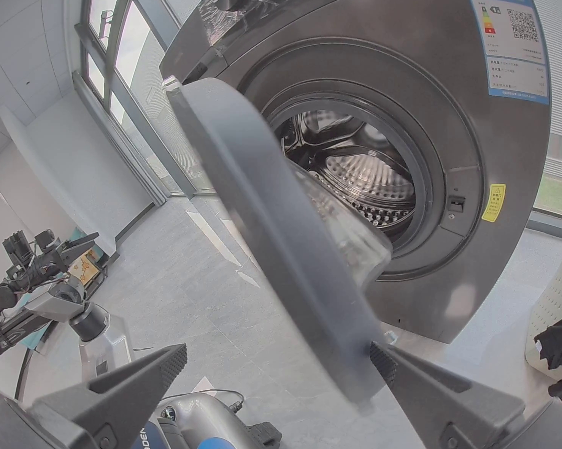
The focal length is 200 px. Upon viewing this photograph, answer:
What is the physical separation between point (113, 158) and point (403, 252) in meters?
3.912

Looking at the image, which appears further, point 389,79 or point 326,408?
point 326,408

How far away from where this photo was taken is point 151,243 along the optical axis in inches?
77.07

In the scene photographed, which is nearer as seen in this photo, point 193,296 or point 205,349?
point 205,349

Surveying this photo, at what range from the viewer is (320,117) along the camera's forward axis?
22.13 inches

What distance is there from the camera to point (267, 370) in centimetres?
54.4

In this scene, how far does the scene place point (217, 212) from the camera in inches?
68.94

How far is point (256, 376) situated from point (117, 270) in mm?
2315

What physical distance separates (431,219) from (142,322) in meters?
1.454

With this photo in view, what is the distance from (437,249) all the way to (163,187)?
11.999 ft

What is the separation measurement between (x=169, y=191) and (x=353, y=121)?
3401 mm

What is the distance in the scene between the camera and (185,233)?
1.698 metres

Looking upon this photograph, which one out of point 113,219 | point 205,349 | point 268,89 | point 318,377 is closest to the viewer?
point 268,89

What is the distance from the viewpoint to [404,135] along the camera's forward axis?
200mm

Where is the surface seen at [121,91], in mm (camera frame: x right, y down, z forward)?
(-1829, -1629, 1683)

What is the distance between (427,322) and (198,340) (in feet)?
2.824

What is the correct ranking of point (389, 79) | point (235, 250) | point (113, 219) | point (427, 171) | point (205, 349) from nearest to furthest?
point (389, 79) < point (427, 171) < point (205, 349) < point (235, 250) < point (113, 219)

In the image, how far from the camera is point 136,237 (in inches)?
97.07

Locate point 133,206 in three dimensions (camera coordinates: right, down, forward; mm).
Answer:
(-2535, -371, 2917)

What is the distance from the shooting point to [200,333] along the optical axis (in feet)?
2.518

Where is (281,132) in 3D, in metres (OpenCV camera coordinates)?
(0.001, -0.166, 0.342)

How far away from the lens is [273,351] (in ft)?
1.945
